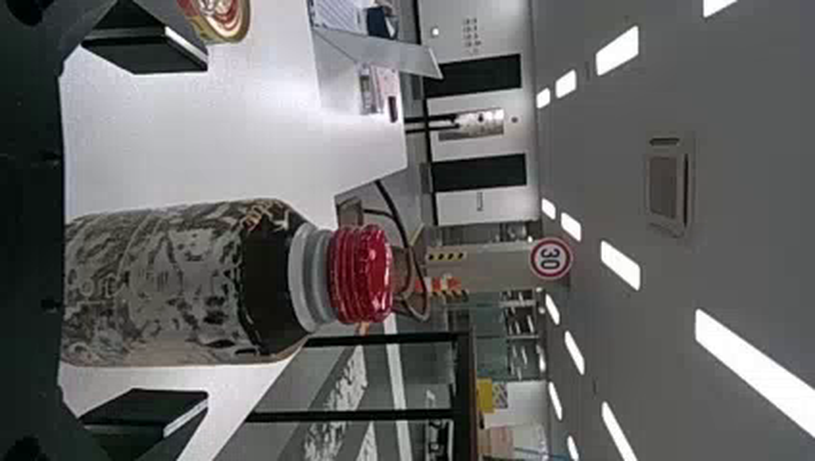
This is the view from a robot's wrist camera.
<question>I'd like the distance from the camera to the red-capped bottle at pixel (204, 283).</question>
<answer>142 millimetres.</answer>
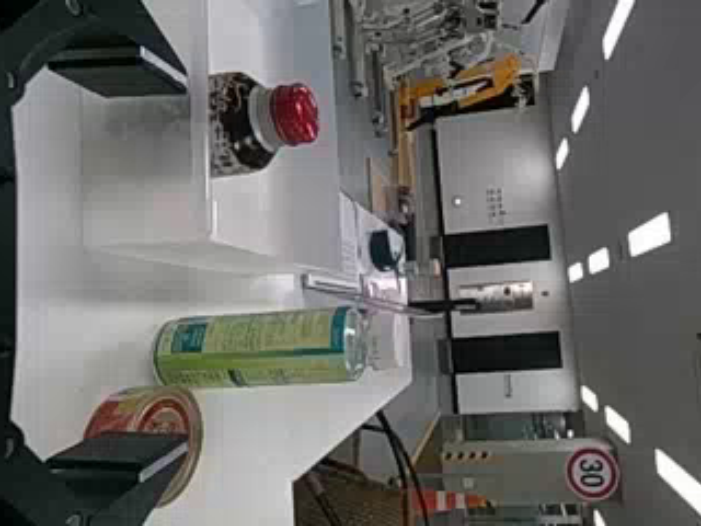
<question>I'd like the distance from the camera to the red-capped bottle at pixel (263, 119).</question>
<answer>300 millimetres.</answer>
